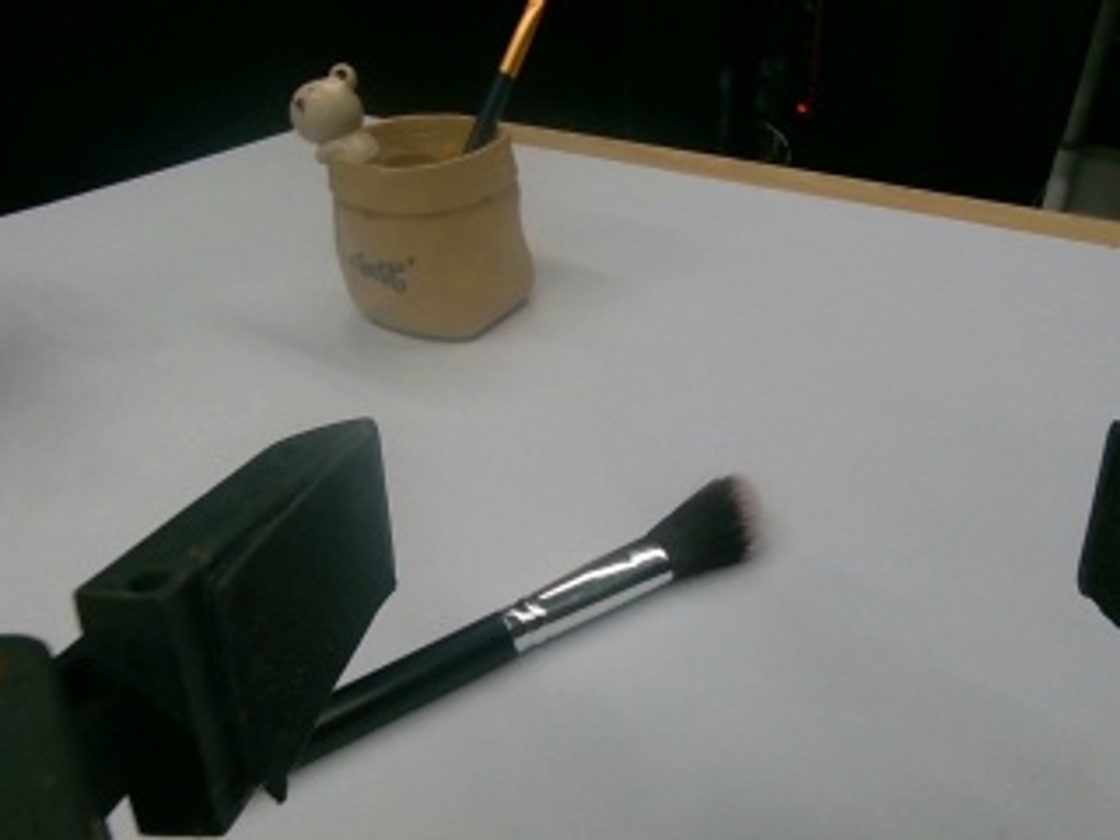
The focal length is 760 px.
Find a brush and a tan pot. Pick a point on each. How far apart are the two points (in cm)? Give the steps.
Brush: pixel (701, 540), depth ≈ 20.9 cm
Tan pot: pixel (428, 229), depth ≈ 29.9 cm
Offset across the image ≈ 15.0 cm
Depth offset = 29.9 − 20.9 = 9.0 cm
Total distance = √(offset across the image² + depth offset²) = √(15.0² + 9.0²) = 17.5 cm
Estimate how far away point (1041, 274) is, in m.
0.36
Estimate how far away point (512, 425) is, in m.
0.28
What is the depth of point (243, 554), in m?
0.06
